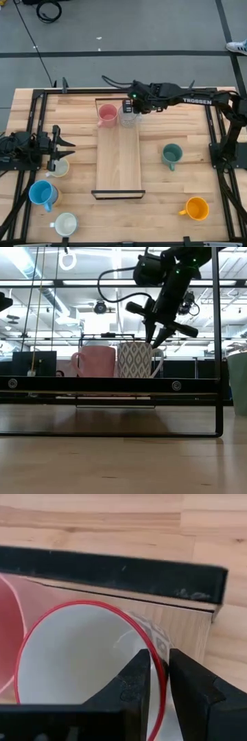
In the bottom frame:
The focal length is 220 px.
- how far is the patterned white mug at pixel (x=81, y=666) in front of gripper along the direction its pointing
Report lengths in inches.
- That'd be 1.2 inches.
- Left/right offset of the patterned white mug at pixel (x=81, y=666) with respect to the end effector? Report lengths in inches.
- 2.0 inches to the left, roughly.
